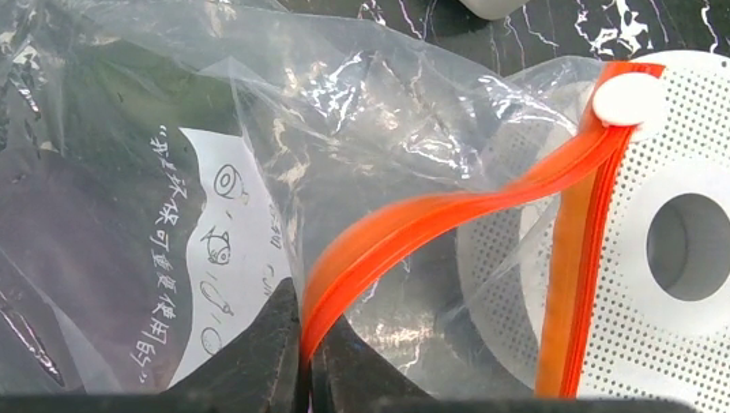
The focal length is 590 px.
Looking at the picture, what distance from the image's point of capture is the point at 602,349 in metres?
0.291

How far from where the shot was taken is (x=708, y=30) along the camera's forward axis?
40.1cm

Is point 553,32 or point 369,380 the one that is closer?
point 369,380

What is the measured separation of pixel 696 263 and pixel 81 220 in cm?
32.0

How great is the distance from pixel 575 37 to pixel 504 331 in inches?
7.30

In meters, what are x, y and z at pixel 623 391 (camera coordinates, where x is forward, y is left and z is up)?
(0.293, -0.125, -0.090)

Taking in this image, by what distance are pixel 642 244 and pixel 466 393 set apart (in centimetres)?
12.4

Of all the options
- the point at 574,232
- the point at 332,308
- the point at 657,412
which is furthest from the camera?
the point at 574,232

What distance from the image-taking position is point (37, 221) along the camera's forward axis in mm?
254

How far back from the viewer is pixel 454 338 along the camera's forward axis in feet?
1.113

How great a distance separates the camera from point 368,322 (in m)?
0.321

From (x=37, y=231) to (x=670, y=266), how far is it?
0.329 meters

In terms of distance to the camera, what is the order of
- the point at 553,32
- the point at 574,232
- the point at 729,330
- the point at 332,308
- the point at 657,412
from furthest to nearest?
the point at 553,32, the point at 729,330, the point at 574,232, the point at 332,308, the point at 657,412

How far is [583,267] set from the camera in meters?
0.158

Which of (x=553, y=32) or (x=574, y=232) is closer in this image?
(x=574, y=232)

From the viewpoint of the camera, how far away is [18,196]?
252 mm

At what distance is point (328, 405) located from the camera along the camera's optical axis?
71mm

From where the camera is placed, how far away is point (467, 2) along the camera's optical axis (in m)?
0.332

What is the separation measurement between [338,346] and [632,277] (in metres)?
0.242

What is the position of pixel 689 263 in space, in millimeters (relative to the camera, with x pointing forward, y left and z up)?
(338, -178, -32)

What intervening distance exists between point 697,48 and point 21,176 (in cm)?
40.5

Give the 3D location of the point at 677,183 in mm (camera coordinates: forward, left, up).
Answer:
(307, -155, 11)
